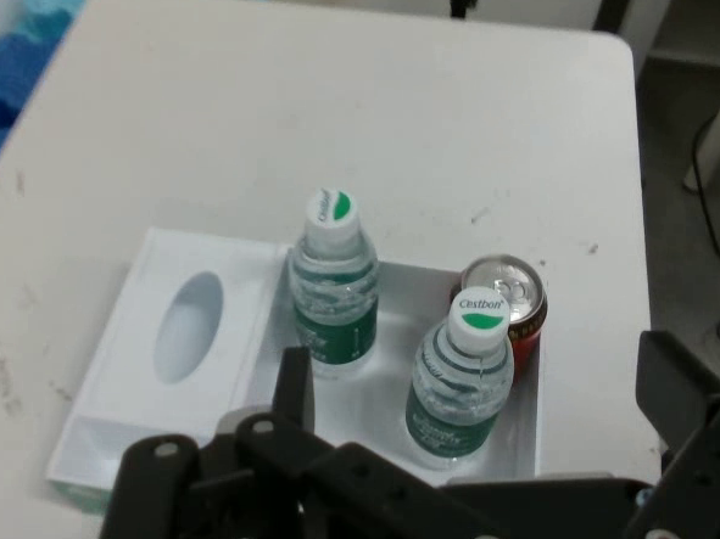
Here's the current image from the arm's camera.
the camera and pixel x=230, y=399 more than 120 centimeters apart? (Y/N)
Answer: N.
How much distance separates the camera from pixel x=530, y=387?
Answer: 51.2 centimeters.
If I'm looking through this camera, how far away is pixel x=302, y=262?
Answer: 45.8 centimeters.
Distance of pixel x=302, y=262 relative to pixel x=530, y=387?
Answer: 18.5 centimeters.
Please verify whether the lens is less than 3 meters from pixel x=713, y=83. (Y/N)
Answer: Y.
